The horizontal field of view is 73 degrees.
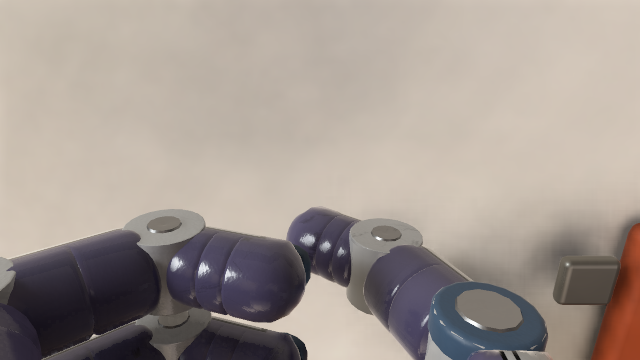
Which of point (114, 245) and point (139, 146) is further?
point (139, 146)

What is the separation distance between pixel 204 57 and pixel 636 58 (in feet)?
0.509

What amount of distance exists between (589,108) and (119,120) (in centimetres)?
18.0

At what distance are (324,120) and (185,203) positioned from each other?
7.0cm

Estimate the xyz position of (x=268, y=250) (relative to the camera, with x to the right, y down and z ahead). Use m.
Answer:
(-0.010, 0.013, 0.081)

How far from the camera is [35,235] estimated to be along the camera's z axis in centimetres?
19.8

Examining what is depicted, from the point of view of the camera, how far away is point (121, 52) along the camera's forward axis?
0.531ft

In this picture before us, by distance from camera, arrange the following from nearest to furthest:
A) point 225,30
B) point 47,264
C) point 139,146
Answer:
point 47,264 < point 225,30 < point 139,146

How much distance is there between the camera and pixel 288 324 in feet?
0.697

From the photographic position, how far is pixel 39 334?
0.227ft

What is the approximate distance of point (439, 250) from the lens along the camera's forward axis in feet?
0.627

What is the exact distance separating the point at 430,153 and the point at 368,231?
0.074 meters

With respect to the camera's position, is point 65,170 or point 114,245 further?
point 65,170

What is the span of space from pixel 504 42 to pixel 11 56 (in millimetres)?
182

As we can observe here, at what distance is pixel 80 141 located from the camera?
17.7cm

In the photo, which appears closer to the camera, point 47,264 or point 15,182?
point 47,264

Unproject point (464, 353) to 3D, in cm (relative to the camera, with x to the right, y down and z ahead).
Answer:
(2.5, 3.0, 7.4)

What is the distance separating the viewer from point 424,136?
170 mm

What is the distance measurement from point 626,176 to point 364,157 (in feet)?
0.342

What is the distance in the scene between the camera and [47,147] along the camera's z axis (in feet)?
0.588

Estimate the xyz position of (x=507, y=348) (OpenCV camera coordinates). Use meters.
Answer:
(0.031, 0.028, 0.072)

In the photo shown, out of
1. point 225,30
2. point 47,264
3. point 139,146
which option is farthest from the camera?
point 139,146

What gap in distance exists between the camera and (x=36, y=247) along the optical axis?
7.88 inches
